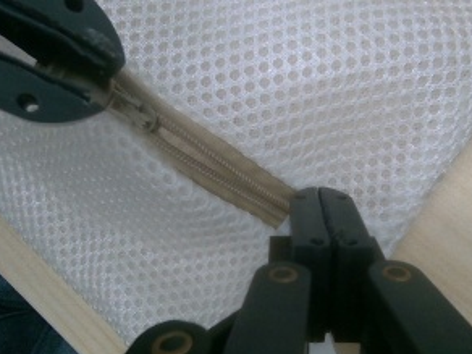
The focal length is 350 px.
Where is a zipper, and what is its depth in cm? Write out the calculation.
Location: (201, 155)
Opposite edges: (183, 172), (211, 132)
Size in pixels = √((211 − 183)² + (172 − 132)²) = 49 px
Actual size ≈ 1.5 cm
Depth = focal length × actual size ÷ size in pixels = 350 × 1.5 ÷ 49 = 10.7 cm
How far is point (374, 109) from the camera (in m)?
0.104
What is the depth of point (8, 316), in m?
0.221
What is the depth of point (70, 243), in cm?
11.8
